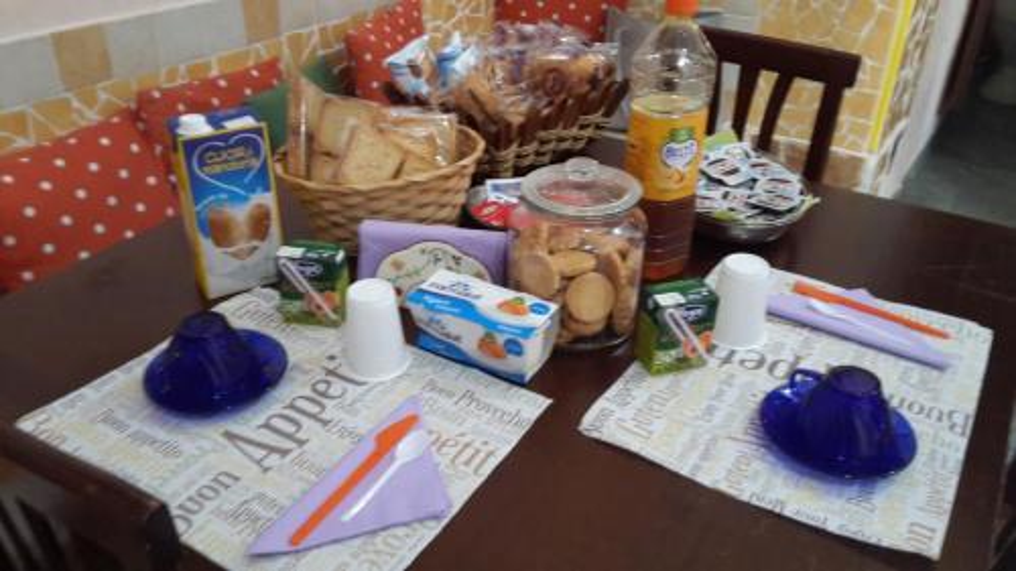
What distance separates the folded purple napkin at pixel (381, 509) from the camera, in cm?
102.1
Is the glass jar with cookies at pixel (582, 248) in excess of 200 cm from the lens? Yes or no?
no
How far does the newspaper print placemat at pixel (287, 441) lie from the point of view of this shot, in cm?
109.3
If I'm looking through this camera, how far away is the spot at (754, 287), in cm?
118.6
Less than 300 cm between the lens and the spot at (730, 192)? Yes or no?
yes
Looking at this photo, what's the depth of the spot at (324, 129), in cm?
133.1
